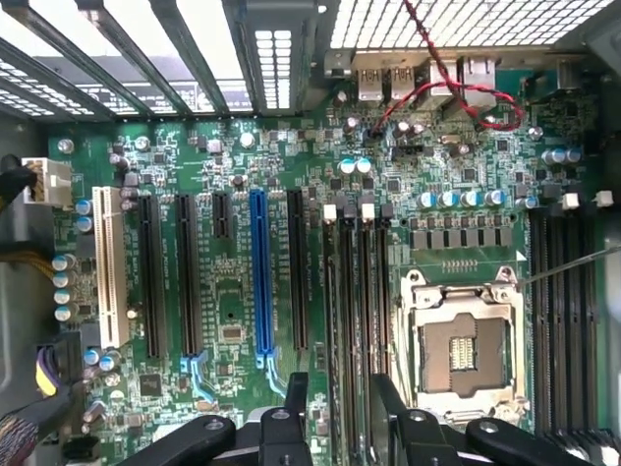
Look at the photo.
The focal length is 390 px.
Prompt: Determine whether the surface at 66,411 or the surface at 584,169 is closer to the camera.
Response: The surface at 66,411

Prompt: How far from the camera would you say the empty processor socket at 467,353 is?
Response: 229 mm

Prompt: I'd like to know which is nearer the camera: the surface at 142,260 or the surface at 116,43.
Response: The surface at 116,43

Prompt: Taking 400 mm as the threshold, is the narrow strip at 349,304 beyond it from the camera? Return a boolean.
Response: False

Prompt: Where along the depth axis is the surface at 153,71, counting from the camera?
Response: 156 mm

